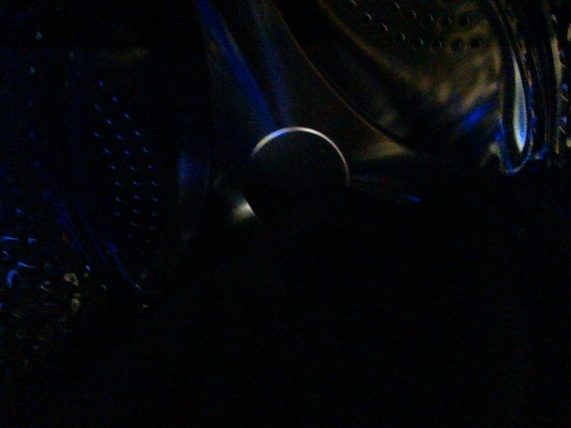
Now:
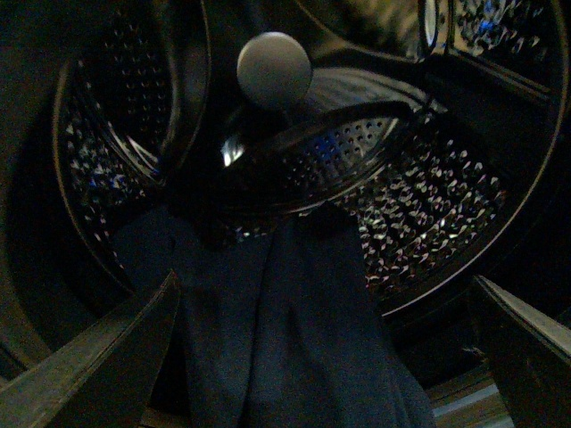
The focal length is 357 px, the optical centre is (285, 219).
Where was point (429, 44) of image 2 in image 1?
[520, 149]
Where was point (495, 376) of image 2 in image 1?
on the gripper
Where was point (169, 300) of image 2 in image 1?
on the gripper
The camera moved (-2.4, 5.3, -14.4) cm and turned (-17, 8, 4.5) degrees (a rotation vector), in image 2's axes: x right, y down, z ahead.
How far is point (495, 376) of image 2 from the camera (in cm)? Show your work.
In image 1: it moves with the camera, so can't triangulate
Estimated depth ~ 8.5 cm
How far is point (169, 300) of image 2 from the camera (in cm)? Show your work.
In image 1: it moves with the camera, so can't triangulate
Estimated depth ~ 9.6 cm
